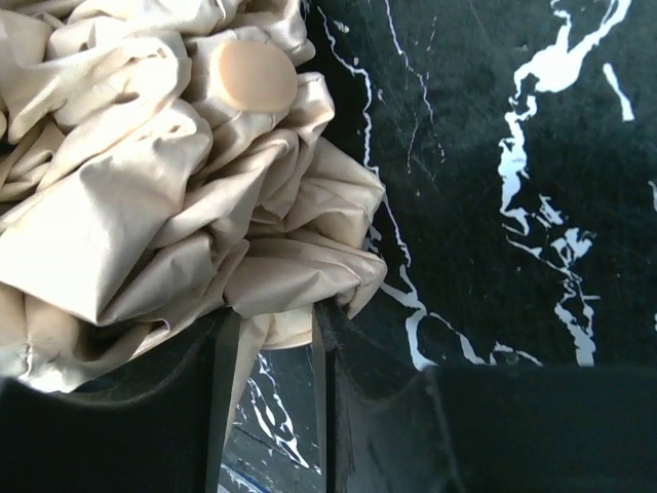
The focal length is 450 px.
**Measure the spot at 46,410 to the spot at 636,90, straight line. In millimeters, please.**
104 millimeters.

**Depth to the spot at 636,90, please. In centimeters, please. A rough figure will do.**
9 centimeters.

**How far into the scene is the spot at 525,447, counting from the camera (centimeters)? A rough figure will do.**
3 centimeters.

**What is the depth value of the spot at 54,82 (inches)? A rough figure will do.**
3 inches.

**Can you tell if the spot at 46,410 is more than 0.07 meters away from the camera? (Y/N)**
N.

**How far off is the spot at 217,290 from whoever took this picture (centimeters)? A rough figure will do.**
11 centimeters.

